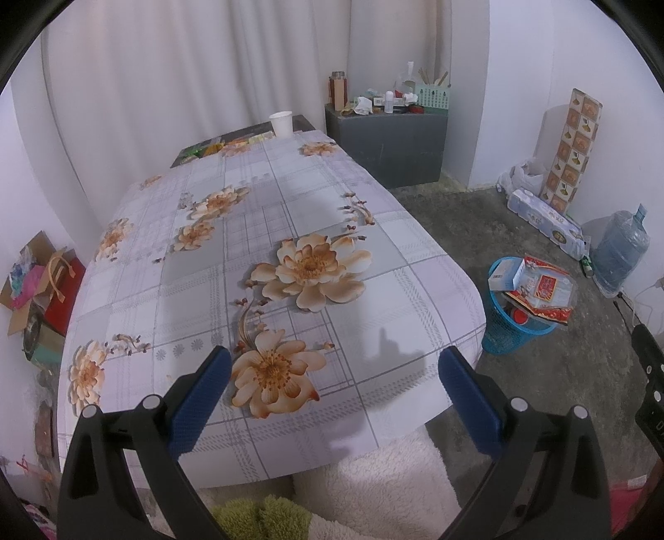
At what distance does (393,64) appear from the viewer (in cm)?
91.9

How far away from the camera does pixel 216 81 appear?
0.72 m

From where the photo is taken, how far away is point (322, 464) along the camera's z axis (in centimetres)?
17.4

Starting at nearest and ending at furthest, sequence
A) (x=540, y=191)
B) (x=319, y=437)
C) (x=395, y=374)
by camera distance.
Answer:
(x=319, y=437) → (x=395, y=374) → (x=540, y=191)

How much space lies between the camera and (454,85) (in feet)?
2.98

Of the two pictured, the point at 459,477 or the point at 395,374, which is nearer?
the point at 395,374

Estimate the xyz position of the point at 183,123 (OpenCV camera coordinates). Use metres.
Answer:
(-0.613, -0.650, 0.785)

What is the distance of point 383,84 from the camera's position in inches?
39.52

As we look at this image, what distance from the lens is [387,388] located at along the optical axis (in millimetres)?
201

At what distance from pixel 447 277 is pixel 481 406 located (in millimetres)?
211

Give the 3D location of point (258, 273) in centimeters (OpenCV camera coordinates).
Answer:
(-8.4, -0.9, 28.7)

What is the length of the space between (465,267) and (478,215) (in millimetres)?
379

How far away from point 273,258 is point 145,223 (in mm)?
323

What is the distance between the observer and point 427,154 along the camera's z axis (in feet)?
3.58

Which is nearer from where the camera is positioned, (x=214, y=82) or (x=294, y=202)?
(x=294, y=202)

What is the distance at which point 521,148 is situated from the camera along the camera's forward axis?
1.04 m

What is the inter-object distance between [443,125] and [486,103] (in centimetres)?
26.0

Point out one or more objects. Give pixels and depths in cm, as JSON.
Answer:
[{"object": "flowered cloth", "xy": [266, 233], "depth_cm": 33.2}, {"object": "white paper cup", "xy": [281, 123], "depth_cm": 68.0}]
